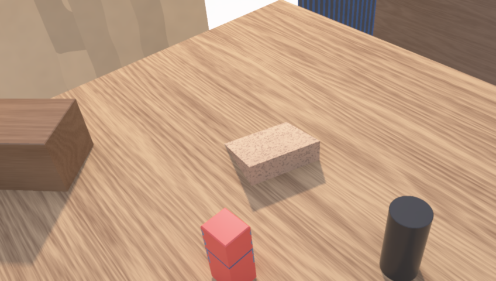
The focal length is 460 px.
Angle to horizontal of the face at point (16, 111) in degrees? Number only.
0
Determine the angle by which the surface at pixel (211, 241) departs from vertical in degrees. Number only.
0
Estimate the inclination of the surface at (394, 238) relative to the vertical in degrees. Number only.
0
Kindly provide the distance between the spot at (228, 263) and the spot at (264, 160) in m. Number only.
0.123
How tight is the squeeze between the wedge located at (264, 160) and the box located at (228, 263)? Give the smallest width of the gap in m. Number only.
0.079
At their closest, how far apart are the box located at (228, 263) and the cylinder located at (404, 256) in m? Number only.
0.093
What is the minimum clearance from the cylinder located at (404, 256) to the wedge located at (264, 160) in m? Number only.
0.115
